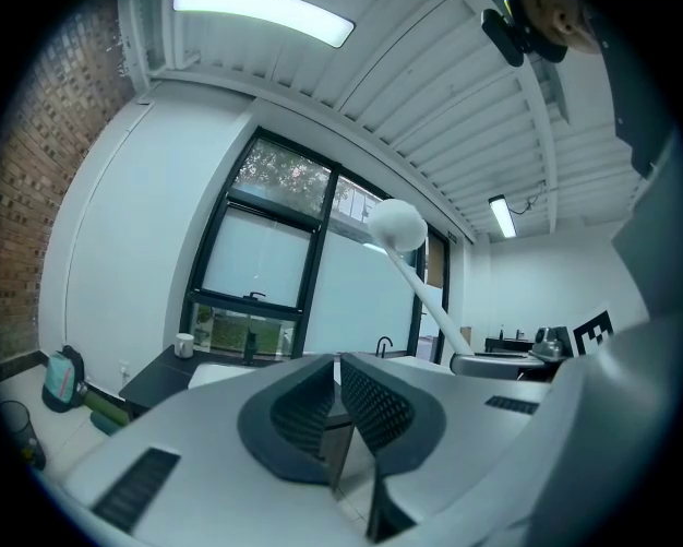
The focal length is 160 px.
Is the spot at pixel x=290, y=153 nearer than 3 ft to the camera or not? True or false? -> false
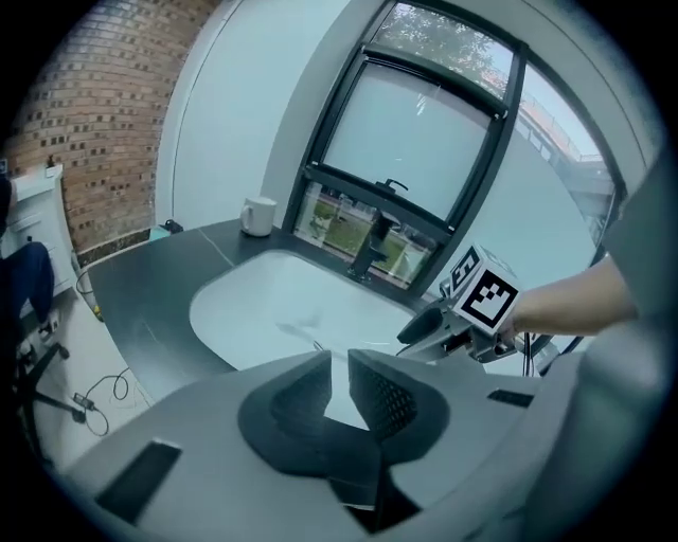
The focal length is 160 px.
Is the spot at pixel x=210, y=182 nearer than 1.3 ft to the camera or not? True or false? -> false
